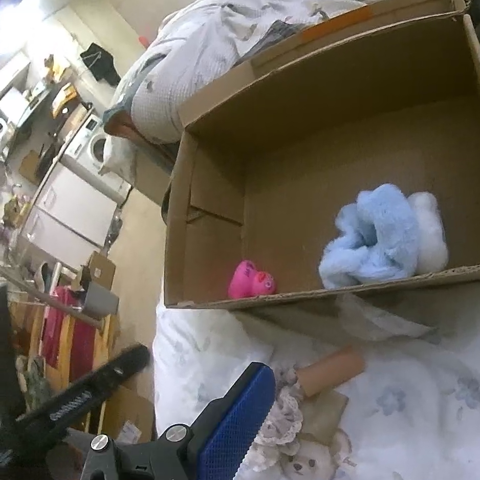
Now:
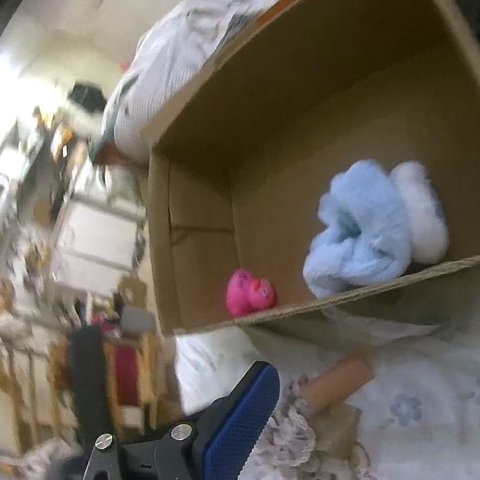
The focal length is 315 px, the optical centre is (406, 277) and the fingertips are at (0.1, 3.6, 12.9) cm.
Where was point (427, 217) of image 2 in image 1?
[435, 238]
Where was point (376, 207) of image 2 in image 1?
[397, 223]
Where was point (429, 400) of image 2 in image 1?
[413, 394]
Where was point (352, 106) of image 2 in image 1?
[378, 134]
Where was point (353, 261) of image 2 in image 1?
[369, 264]
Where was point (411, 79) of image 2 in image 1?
[434, 122]
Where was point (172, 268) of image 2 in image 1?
[184, 244]
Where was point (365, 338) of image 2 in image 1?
[362, 332]
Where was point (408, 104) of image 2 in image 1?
[428, 141]
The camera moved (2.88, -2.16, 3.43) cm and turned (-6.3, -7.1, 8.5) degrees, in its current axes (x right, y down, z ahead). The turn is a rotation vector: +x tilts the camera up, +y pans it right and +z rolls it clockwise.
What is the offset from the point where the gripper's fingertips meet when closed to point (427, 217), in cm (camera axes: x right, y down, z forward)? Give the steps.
Same point in image 1: (435, 238)
Lens distortion: small
Corrected for the turn = (435, 238) rotated by (6.3, 7.1, -8.5) degrees = (467, 194)
Shift in x = 467 - 427 = 40 px
Pixels from centre = 467 - 406 = 61 px
Depth = (focal length * move right - pixels from centre * move ahead) / shift = (315 * 2.88 - 61 * 3.43) / 40 = (907.2 - 209.23) / 40 = 697.97 / 40 = 17.4 cm
Right of the camera = (x - centre x) * depth / focal length = (427 - 406) * 17.4 / 315 = 1.2 cm
Down from the camera = (y - centre y) * depth / focal length = (217 - 277) * 17.4 / 315 = -3.3 cm
Offset = (right, down, depth) - fingertips = (1.2, -3.3, 17.4) - (0.1, 3.6, 12.9) = (1.1, -6.9, 4.5) cm
Between the fingers? no
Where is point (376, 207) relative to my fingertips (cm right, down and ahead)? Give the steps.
Same point in image 1: (397, 223)
Lens distortion: small
Corrected for the turn = (397, 223) rotated by (6.3, 7.1, -8.5) degrees = (426, 185)
Shift in x = 426 - 376 = 50 px
Pixels from centre = 426 - 406 = 20 px
Depth = (focal length * move right - pixels from centre * move ahead) / shift = (315 * 2.88 - 20 * 3.43) / 50 = (907.2 - 68.6) / 50 = 838.6 / 50 = 16.8 cm
Right of the camera = (x - centre x) * depth / focal length = (376 - 406) * 16.8 / 315 = -1.6 cm
Down from the camera = (y - centre y) * depth / focal length = (207 - 277) * 16.8 / 315 = -3.7 cm
Offset = (right, down, depth) - fingertips = (-1.6, -3.7, 16.8) - (0.1, 3.6, 12.9) = (-1.7, -7.3, 3.9) cm
Between the fingers? no
